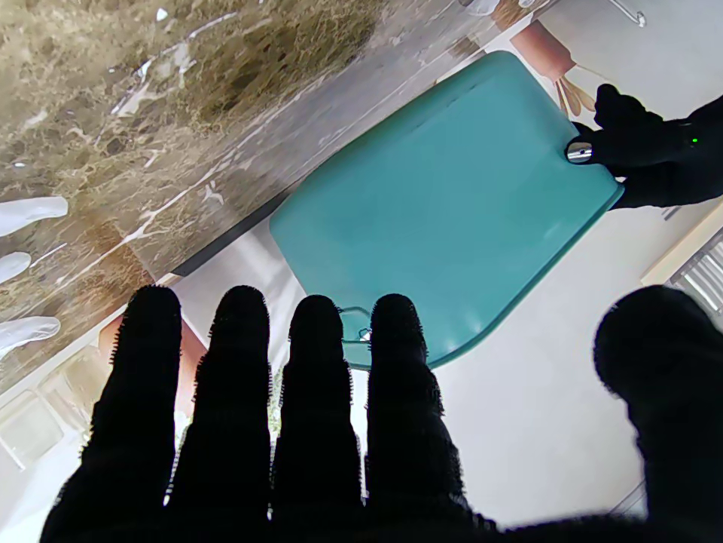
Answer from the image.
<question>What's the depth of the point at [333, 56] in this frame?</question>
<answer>Approx. 0.277 m</answer>
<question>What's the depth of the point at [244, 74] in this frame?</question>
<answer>Approx. 0.219 m</answer>
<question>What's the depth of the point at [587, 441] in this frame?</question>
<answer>Approx. 0.620 m</answer>
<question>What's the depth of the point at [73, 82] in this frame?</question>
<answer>Approx. 0.142 m</answer>
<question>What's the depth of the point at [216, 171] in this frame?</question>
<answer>Approx. 0.305 m</answer>
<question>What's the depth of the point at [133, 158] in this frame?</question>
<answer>Approx. 0.211 m</answer>
